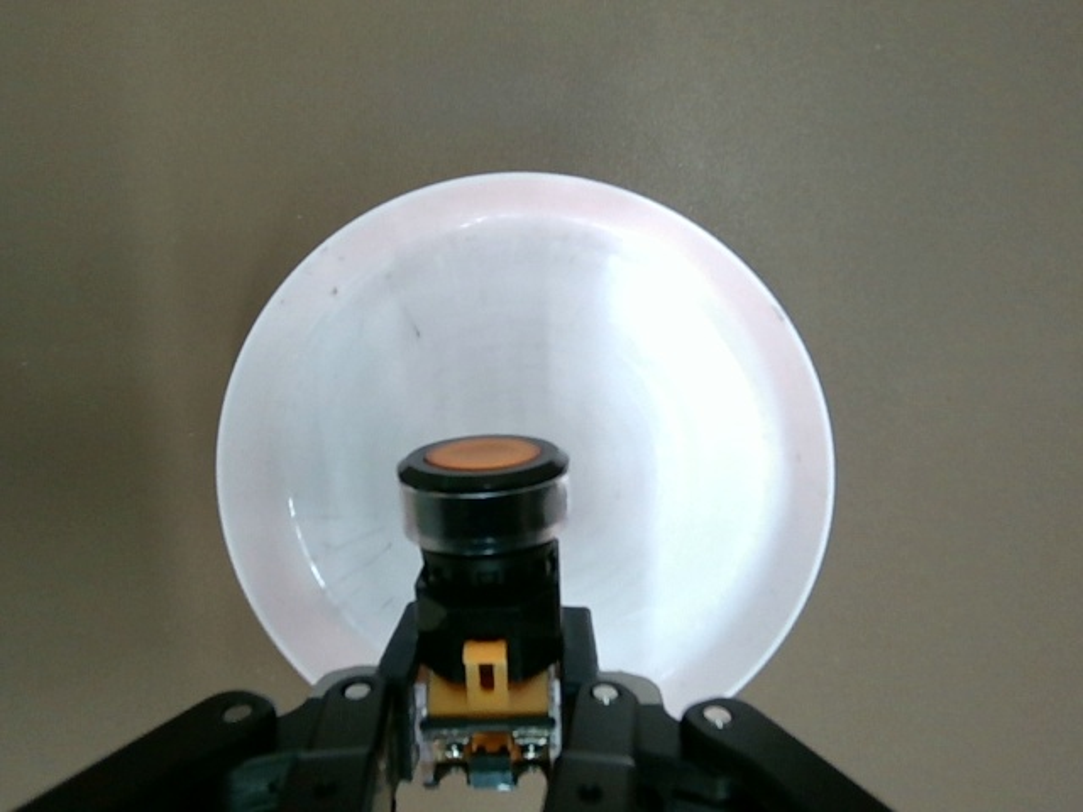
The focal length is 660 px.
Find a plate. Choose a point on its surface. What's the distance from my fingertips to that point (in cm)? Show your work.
Where the fingertips would meet: pixel (502, 647), depth: about 16.4 cm
Plate: pixel (559, 308), depth: about 20.2 cm
Forward = object depth - fingertip depth = 20.2 - 16.4 = 3.8 cm
Right of the fingertips: about 1.5 cm
Down from the fingertips: about -9.0 cm
Distance = sqrt(forward^2 + right^2 + down^2) = sqrt(3.8^2 + 1.5^2 + (-9.0)^2) = 9.9 cm
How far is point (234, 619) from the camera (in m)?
0.226
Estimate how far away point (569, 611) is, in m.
0.152
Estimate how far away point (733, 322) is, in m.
0.193
